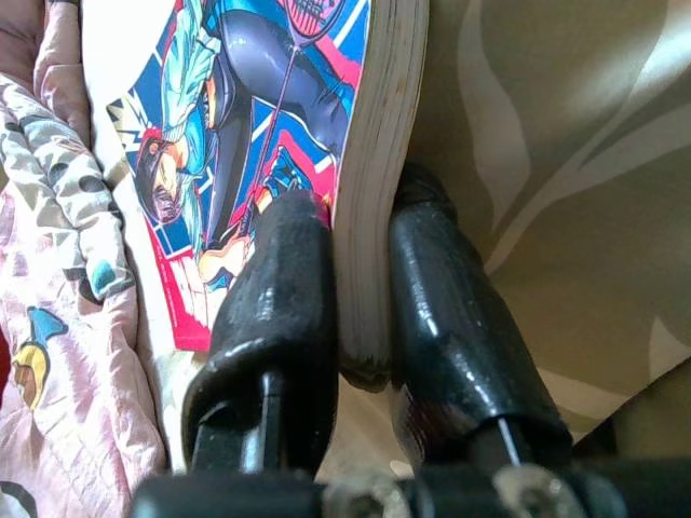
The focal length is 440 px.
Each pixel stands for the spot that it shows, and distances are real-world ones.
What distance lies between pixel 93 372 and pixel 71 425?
1.38 inches

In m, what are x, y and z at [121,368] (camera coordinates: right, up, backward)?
(-0.152, -0.076, -0.300)

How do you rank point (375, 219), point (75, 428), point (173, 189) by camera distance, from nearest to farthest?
1. point (375, 219)
2. point (173, 189)
3. point (75, 428)

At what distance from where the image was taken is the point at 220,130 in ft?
0.49

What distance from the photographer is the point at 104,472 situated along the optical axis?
0.26 metres

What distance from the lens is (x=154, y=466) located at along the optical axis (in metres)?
0.26

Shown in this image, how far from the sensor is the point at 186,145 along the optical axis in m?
0.18

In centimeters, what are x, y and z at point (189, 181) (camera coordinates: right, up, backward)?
(-6.5, 3.3, -18.4)

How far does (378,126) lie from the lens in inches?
2.86

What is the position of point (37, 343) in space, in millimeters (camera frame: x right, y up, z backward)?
(-245, -68, -348)

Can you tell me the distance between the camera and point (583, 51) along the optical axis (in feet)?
0.25

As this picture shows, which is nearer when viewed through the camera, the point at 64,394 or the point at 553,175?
the point at 553,175

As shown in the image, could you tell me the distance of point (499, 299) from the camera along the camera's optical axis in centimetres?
6.3

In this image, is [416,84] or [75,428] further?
[75,428]

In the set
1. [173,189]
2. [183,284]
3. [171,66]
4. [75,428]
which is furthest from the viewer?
[75,428]

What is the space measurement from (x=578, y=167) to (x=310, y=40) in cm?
6.4

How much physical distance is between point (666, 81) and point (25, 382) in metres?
0.43

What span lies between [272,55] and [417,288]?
0.09 m

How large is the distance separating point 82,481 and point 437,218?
0.30m

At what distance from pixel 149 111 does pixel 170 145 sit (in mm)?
27

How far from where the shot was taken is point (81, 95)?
0.50 metres

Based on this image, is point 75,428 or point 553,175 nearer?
point 553,175

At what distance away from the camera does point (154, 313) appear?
1.082 feet
